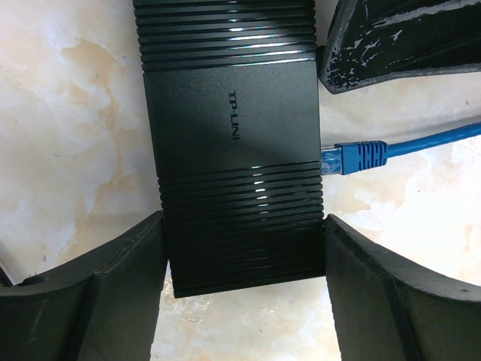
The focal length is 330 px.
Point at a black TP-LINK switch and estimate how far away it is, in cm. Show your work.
Location: (226, 49)
Opposite edges: (154, 149), (319, 128)
Size in the image = sqrt((319 - 154)**2 + (149 - 128)**2) = 166 px
Actual size ~ 6.4 cm
Distance = focal length * actual size / size in the image = 330 * 6.4 / 166 = 12.7 cm
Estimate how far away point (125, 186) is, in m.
0.147
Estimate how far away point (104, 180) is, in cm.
14.6
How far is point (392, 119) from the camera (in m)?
0.159
